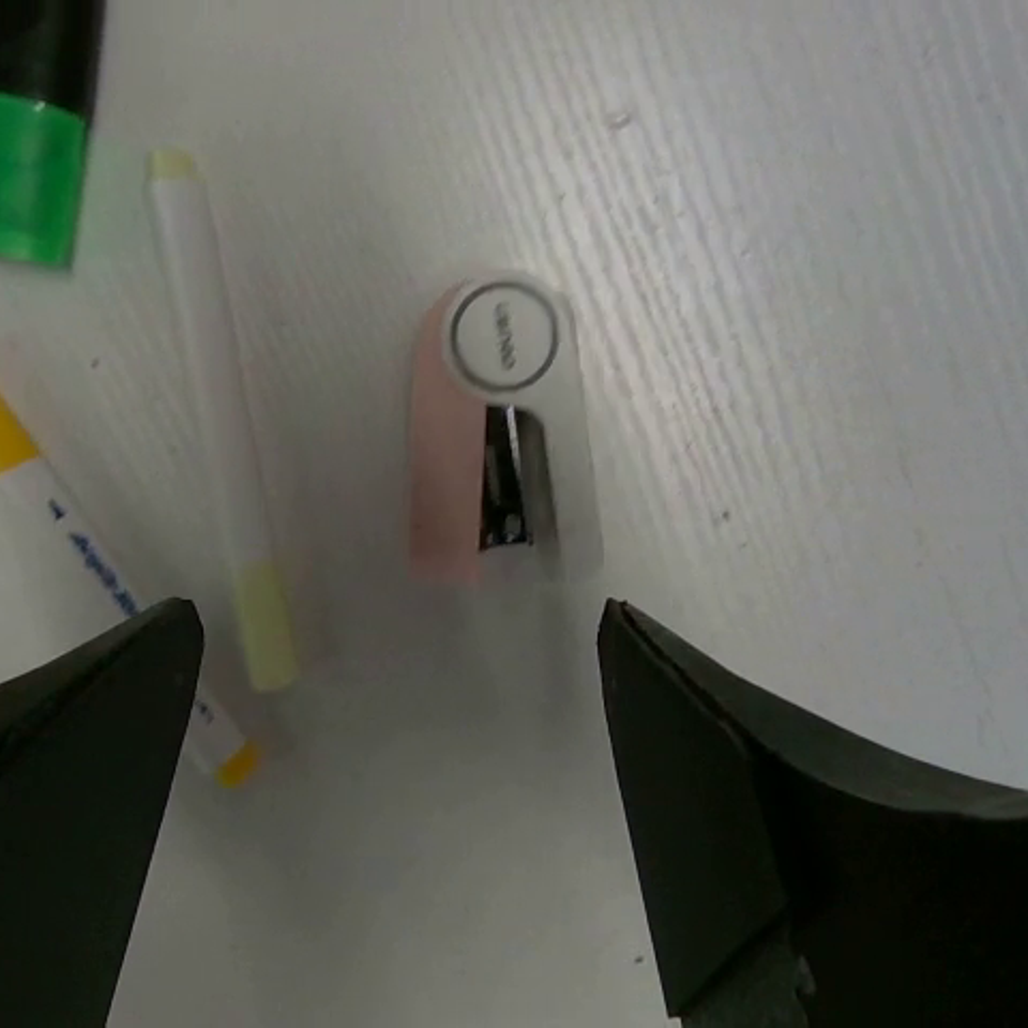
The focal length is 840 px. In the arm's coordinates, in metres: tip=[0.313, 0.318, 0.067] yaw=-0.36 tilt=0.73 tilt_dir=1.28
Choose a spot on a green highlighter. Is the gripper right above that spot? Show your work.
Green highlighter: pixel (31, 52)
Going straight down, the gripper lands at: (415, 574)
Error right in the image ~ -0.078 m
Error up in the image ~ 0.108 m
Image right, in the arm's axes = (cos(yaw), sin(yaw)) = (cos(-0.36), sin(-0.36)) = (0.936, -0.352)
Image up, in the arm's axes = (-sin(yaw), cos(yaw)) = (0.352, 0.936)
Move = error right * image right + error up * image up = -0.078 * (0.936, -0.352) + 0.108 * (0.352, 0.936) = (-0.035, 0.129) m
Target = tip + move = (0.313, 0.318) + (-0.035, 0.129) = (0.278, 0.447) m
Distance to move = sqrt((-0.035)**2 + 0.129**2) = 0.134 m
Lined up (within 0.02 m)? 0.134 >= 0.02, so no
